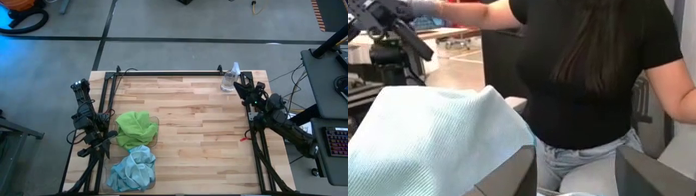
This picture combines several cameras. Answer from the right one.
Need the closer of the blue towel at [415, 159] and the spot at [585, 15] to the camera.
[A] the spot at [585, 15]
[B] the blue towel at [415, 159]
B
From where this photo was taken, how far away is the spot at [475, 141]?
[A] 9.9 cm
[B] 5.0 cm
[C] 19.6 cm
C
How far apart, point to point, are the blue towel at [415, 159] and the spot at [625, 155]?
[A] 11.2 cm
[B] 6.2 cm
A
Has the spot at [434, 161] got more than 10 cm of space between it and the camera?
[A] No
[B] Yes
B
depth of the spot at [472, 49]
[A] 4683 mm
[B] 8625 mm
A
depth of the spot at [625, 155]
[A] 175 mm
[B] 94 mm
B
